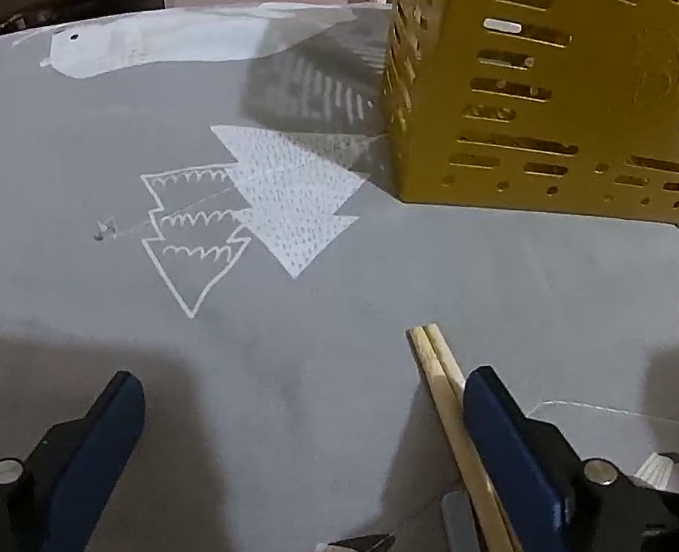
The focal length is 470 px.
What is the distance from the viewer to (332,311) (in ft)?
0.46

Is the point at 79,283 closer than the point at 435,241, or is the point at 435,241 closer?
the point at 79,283

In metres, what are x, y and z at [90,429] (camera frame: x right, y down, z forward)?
(-0.049, 0.031, 0.082)

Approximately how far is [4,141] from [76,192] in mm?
63

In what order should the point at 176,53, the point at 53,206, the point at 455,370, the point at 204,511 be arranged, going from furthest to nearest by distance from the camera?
the point at 176,53 → the point at 53,206 → the point at 455,370 → the point at 204,511

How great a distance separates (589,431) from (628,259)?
0.08 meters

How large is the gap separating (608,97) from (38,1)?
37.42 inches

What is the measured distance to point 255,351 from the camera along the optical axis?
13.0 centimetres

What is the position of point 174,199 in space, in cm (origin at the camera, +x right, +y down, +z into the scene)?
(-5.8, -2.7, 15.9)

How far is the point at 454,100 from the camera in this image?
0.461ft

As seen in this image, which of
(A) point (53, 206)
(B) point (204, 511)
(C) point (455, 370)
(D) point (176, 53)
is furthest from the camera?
(D) point (176, 53)

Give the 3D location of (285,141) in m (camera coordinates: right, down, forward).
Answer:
(-0.021, -0.054, 0.185)

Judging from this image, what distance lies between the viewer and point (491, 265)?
0.16 metres

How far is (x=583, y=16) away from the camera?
0.11 meters

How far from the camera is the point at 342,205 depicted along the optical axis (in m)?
0.17

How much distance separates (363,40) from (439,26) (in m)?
0.13

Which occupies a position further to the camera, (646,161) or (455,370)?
(646,161)

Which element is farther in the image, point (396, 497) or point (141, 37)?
point (141, 37)

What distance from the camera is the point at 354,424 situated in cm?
12.1

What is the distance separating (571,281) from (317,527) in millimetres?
120

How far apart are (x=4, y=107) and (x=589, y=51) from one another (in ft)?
0.85

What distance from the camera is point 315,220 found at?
0.16 meters

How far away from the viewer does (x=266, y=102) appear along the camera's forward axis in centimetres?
19.9
